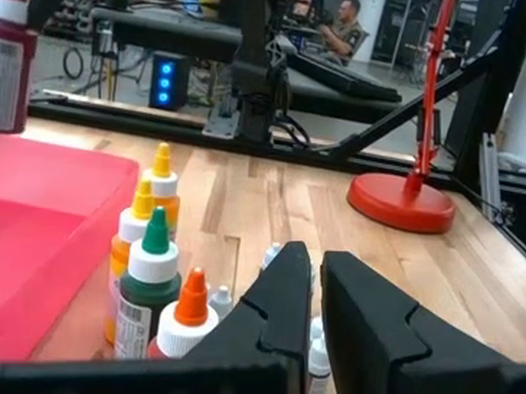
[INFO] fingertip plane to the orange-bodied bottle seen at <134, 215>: 17.1 centimeters.
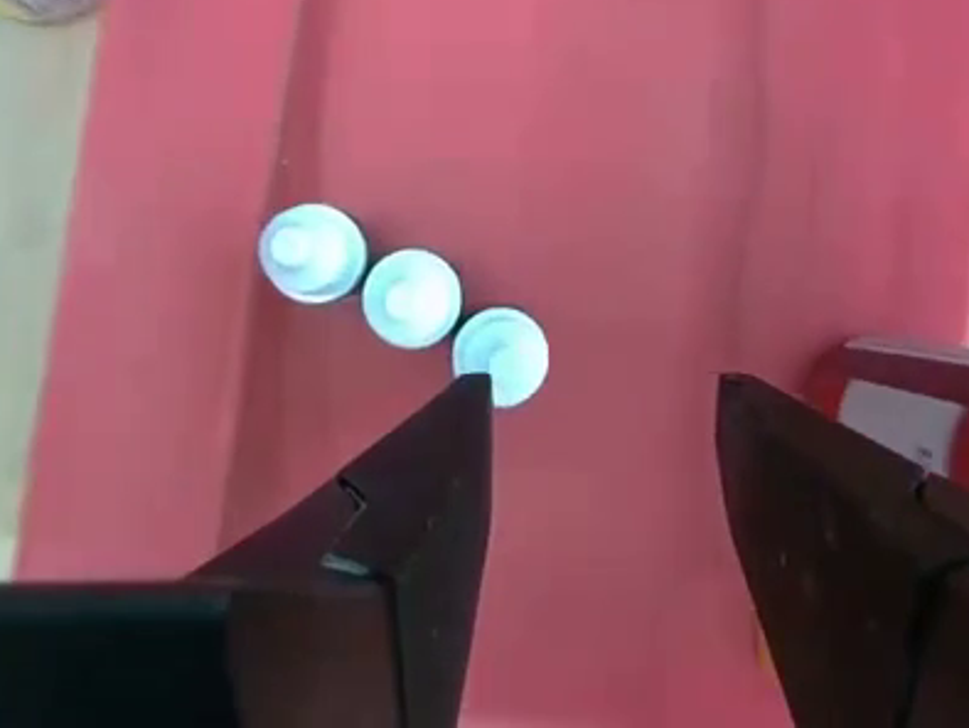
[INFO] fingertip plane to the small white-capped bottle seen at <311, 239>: 2.8 centimeters.
